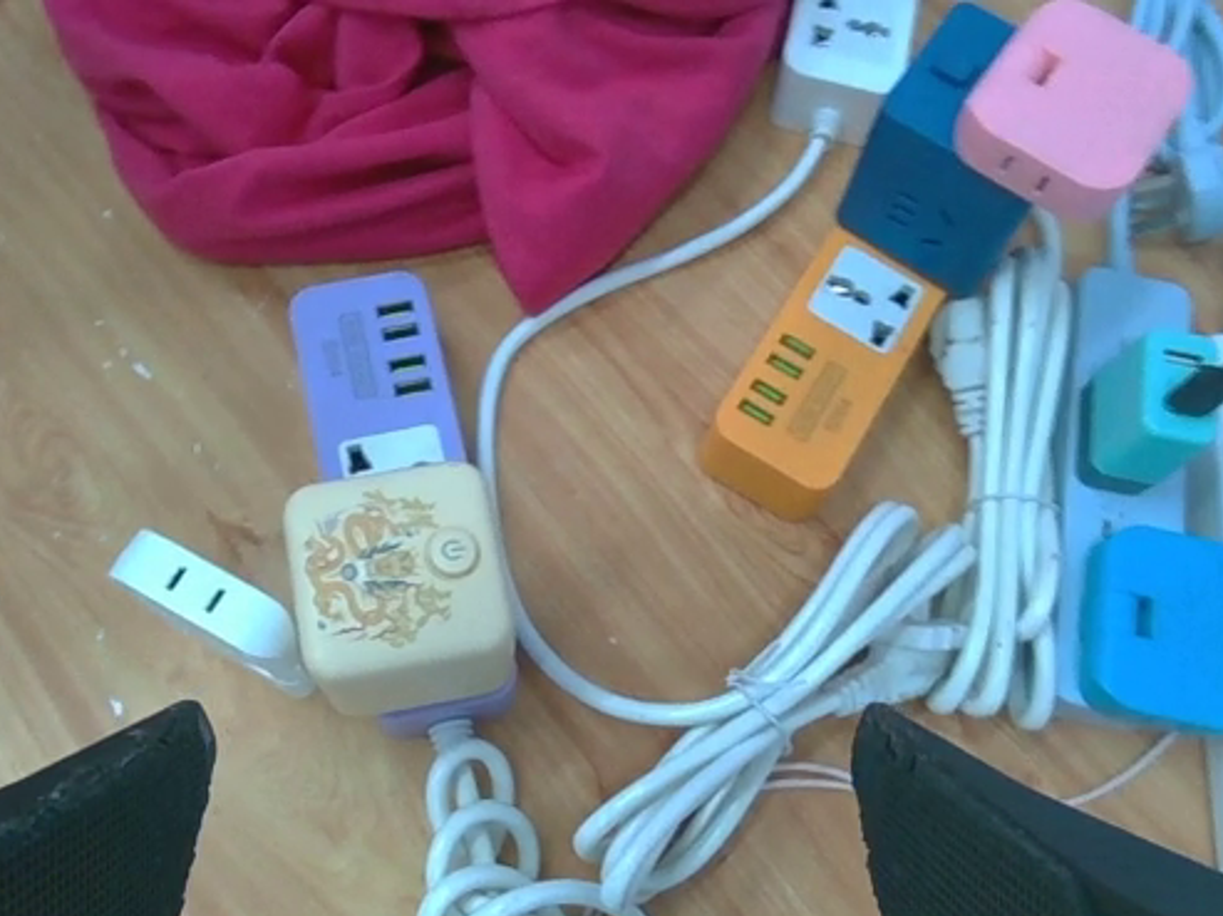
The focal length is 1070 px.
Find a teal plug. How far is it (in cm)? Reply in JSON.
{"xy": [1147, 440], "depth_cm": 34.3}
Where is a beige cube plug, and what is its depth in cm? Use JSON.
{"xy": [393, 534], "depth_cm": 28.7}
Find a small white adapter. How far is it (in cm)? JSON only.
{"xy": [832, 80], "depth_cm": 41.9}
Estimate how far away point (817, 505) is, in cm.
38.0
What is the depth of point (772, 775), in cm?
36.8
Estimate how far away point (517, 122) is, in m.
0.375
